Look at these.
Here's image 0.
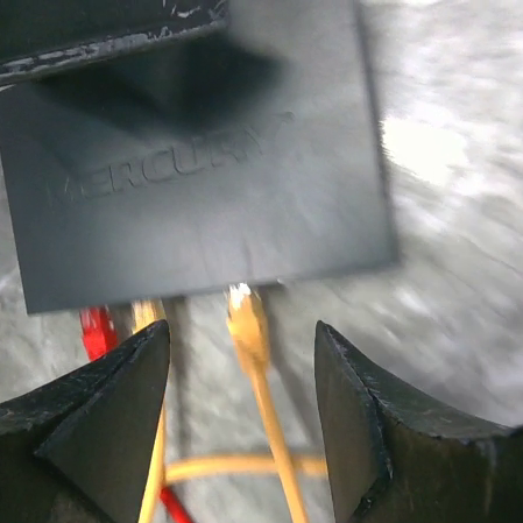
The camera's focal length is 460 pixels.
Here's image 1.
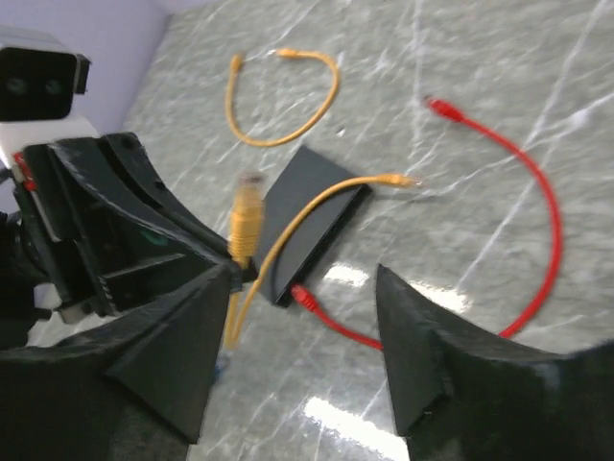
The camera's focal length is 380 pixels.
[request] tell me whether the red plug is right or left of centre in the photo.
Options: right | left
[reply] right
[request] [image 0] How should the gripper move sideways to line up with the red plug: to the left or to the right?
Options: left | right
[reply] left
